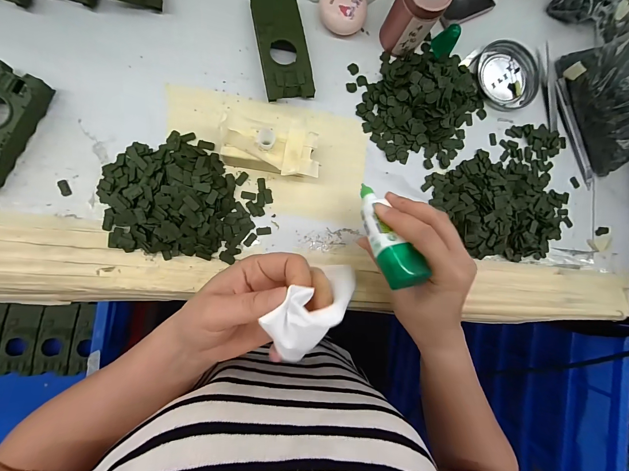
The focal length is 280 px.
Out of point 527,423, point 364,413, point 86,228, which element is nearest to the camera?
point 364,413

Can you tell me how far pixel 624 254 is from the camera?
0.343m

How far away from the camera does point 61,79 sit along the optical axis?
10.08 inches

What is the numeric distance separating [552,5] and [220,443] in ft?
1.822

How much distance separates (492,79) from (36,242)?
0.487 meters

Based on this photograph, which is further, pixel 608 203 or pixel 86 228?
pixel 608 203

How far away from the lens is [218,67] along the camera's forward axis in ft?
0.918

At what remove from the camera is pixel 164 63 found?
0.274 meters

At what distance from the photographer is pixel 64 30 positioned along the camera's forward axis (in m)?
0.261

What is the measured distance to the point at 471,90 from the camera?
31.4cm

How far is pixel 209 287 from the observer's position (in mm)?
208

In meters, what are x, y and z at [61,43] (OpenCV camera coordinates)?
(-0.231, -0.176, 0.260)

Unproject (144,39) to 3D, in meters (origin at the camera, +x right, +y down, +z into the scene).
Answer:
(-0.162, -0.187, 0.270)

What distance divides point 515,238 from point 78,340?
61.5cm

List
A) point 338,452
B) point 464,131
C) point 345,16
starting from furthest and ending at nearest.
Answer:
point 464,131 → point 345,16 → point 338,452

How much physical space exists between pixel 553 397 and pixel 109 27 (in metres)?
0.732

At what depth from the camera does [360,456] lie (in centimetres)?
19.2

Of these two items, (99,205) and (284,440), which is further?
(99,205)

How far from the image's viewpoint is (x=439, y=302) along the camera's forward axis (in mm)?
218

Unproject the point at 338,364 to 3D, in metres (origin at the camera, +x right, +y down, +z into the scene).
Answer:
(0.027, 0.142, 0.313)

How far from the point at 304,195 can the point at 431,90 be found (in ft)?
0.564

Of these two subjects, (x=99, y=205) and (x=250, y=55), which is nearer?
(x=99, y=205)

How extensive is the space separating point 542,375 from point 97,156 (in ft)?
2.188
